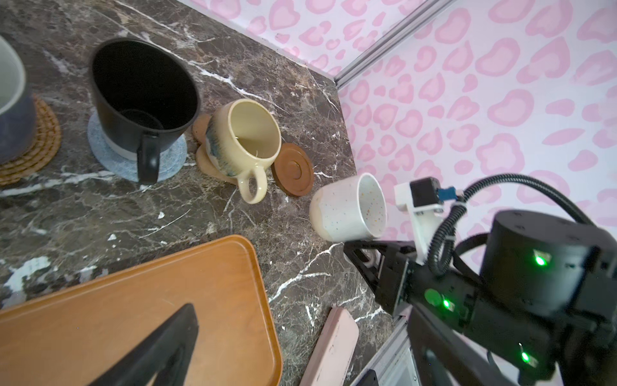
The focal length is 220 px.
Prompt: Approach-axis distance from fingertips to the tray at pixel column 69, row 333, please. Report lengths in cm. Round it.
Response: Around 7cm.

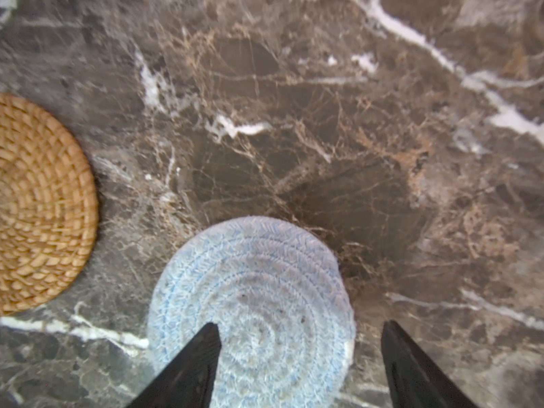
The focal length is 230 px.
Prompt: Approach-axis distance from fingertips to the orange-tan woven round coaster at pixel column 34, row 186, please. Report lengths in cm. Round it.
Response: Around 5cm.

